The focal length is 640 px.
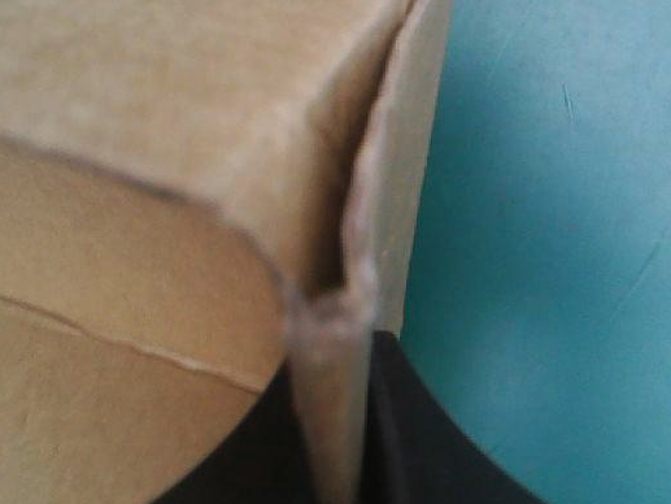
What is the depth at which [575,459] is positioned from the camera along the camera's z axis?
8.66 inches

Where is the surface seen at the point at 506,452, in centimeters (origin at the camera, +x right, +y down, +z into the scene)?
(5.9, 6.9, 22.7)

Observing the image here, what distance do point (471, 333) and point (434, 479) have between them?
0.155 m

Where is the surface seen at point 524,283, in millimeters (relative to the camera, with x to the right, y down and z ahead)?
(64, 11, 217)

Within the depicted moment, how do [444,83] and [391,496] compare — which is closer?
[391,496]

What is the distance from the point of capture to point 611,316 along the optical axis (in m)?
0.210

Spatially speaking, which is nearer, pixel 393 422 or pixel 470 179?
pixel 393 422

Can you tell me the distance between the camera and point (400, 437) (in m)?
0.084

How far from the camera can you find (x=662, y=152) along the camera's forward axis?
0.198m

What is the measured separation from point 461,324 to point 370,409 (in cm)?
13.6

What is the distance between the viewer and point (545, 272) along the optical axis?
0.215 meters

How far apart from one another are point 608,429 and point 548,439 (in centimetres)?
1.9

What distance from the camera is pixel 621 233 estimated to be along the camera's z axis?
0.206 meters

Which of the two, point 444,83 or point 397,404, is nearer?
point 397,404

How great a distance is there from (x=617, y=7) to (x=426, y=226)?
92 millimetres

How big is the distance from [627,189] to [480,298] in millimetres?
59

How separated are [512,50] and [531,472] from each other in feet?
0.467

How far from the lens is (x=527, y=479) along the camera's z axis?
0.741 ft

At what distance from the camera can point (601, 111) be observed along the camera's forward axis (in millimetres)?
202

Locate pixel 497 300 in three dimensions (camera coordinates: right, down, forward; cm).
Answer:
(5.5, 1.7, 22.1)

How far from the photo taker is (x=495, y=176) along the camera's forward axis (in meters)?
0.215
